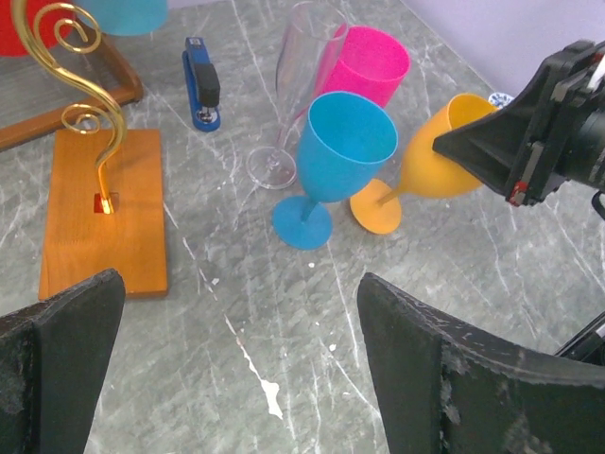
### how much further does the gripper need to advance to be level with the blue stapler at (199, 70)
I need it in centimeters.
40.0 centimeters forward.

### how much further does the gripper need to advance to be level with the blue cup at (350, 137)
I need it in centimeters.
24.9 centimeters forward.

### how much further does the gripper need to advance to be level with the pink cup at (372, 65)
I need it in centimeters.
35.7 centimeters forward.

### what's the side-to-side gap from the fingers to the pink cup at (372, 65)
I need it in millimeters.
Close to 135 millimeters to the right.

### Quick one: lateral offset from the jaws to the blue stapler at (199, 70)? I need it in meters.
Should be 0.069 meters to the left.

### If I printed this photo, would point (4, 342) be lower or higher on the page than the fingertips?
Point (4, 342) is lower in the photo.

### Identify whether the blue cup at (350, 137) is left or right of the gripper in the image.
For the blue cup at (350, 137), it's right.

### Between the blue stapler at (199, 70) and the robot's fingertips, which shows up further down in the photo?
The robot's fingertips are further down in the photo.

